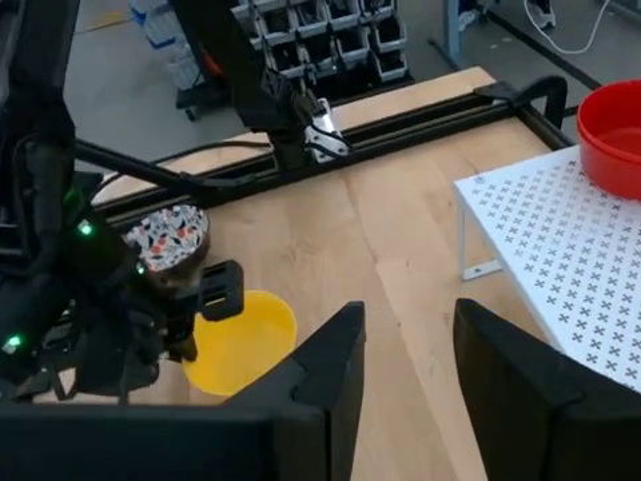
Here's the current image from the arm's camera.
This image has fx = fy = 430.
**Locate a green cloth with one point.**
Not visible

**What's the as-the-crow-flies distance from the surface at column 179, row 120 to the surface at column 524, row 386? Use cm. Number only.**
291.3

**Find a rack and give the pixel.**
column 629, row 294

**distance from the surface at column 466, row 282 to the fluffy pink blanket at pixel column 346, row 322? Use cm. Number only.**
Not found

**Camera distance of the surface at column 156, row 286? Use cm. Number only.**
37.6

